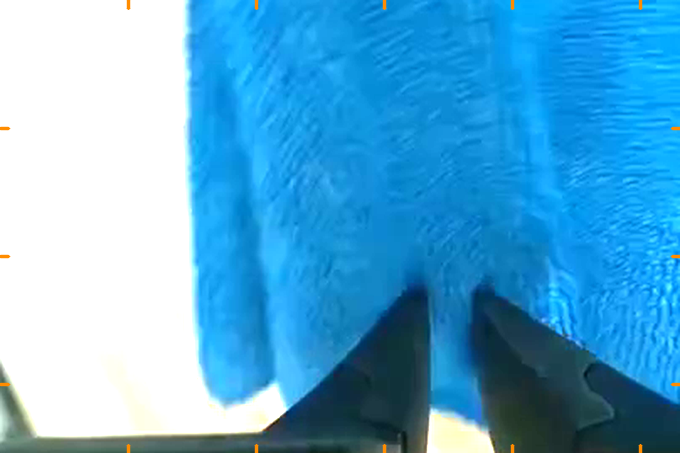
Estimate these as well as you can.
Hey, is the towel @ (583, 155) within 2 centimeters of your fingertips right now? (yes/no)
no
